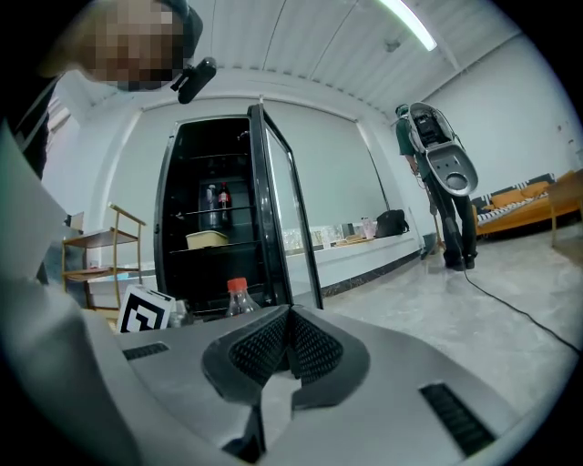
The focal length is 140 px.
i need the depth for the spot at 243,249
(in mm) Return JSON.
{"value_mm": 682}
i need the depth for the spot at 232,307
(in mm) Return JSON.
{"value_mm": 178}
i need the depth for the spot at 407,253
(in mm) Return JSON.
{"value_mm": 1467}
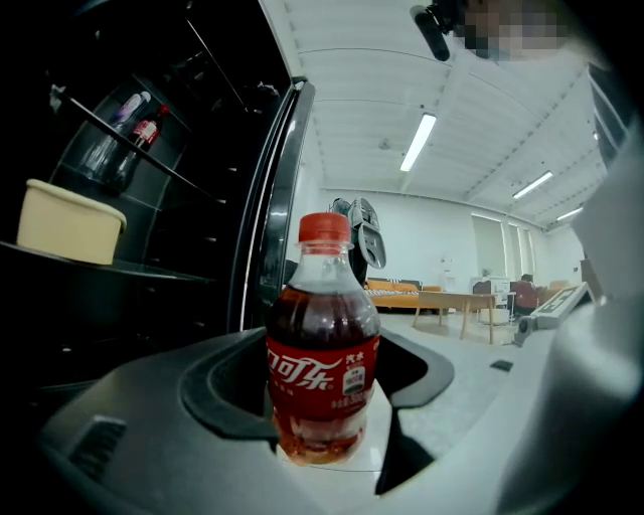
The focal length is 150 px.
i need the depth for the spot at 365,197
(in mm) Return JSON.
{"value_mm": 3495}
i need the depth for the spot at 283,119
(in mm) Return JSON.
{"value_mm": 266}
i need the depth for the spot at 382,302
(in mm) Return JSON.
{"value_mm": 2368}
